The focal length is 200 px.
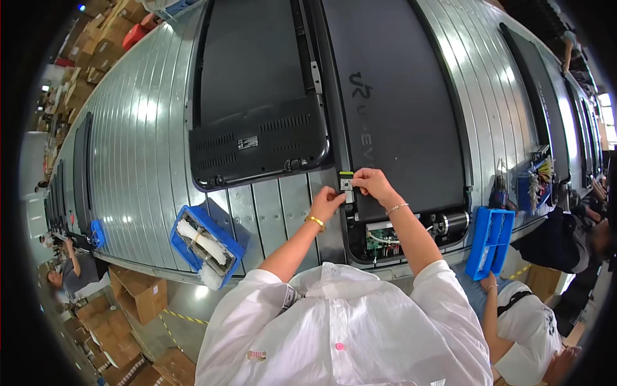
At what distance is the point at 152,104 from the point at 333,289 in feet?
3.793

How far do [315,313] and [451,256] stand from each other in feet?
2.243

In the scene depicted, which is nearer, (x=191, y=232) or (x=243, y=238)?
(x=191, y=232)

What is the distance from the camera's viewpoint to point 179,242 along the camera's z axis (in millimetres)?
618

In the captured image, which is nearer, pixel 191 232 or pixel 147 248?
pixel 191 232

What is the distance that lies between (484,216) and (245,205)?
0.928 m

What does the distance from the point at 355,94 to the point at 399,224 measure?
401mm

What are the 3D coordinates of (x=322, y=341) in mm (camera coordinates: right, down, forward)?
(1, 200, 214)

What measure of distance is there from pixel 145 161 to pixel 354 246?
1.062 m

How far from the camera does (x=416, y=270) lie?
0.381 m

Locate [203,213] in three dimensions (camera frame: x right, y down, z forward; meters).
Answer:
(-0.440, 0.075, 0.639)

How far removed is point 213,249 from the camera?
583mm

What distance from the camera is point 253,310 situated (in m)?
0.260

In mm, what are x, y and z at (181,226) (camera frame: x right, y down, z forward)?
(-508, 119, 580)

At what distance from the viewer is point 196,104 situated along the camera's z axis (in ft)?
1.887

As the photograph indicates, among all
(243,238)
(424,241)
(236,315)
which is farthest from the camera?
(243,238)

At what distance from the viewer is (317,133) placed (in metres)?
0.547

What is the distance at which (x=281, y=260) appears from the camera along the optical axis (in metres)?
0.423

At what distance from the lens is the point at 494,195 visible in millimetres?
612

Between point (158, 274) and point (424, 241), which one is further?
point (158, 274)

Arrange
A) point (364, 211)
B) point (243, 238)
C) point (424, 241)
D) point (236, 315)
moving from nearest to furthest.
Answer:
1. point (236, 315)
2. point (424, 241)
3. point (364, 211)
4. point (243, 238)

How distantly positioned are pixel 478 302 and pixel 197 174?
123.7 cm

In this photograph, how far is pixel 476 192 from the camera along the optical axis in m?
0.632
